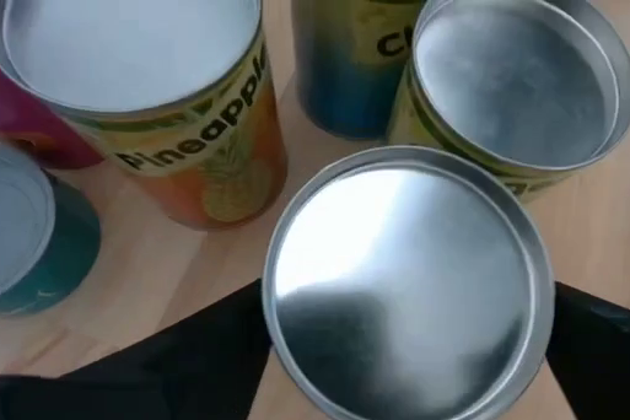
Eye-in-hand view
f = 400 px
Query: If the gripper were directly over the silver-topped can at pixel (x=405, y=289) but should be over the low teal can at pixel (x=19, y=233), which way should it shift to correct the error, right or left?
[A] left
[B] right
Result: A
Query: If the pineapple can at pixel (x=141, y=74) were nudged slightly rightward in the image, would it get farther sideways from the silver-topped can at pixel (x=405, y=289)?
[A] yes
[B] no
Result: B
Query: In this photo, which edge of the pineapple can at pixel (x=141, y=74) faces toward the low teal can at pixel (x=19, y=233): left or right?
[A] right
[B] left
Result: B
Query: If a second camera were placed far out along the first camera's view direction, facing back at it, which object would it see as more distant, the silver-topped can at pixel (x=405, y=289) or the low teal can at pixel (x=19, y=233)?
[A] the low teal can
[B] the silver-topped can
Result: B
